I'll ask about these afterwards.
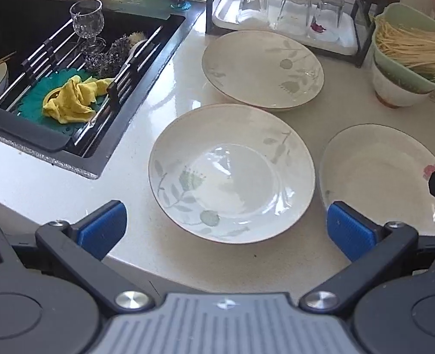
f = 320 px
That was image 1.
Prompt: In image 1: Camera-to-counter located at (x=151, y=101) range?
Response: 0.446m

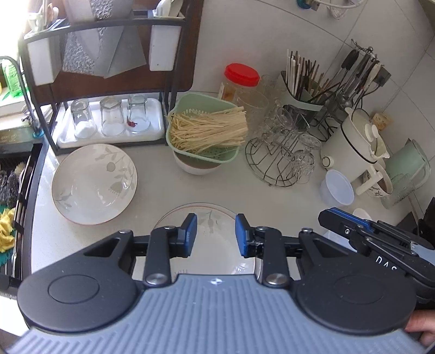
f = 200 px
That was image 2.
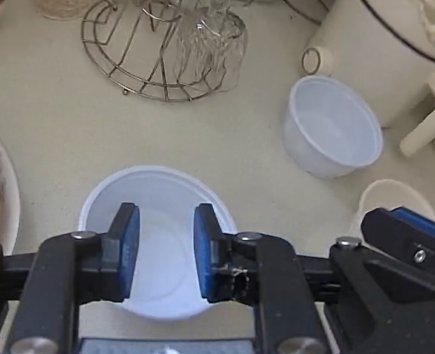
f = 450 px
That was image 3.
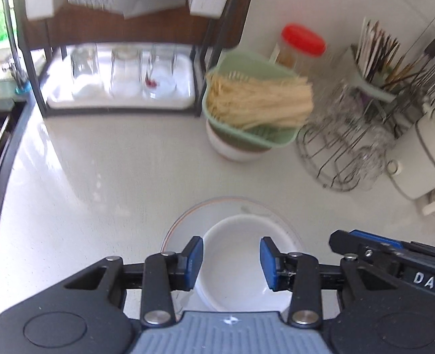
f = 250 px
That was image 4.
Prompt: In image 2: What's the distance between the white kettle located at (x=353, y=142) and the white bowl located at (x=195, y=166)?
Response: 0.452m

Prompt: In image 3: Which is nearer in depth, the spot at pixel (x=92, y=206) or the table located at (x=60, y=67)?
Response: The spot at pixel (x=92, y=206)

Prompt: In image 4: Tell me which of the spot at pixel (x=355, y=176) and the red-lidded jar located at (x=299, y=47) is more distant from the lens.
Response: The spot at pixel (x=355, y=176)

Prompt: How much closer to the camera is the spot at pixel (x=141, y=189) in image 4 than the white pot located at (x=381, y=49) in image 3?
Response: 0.116m

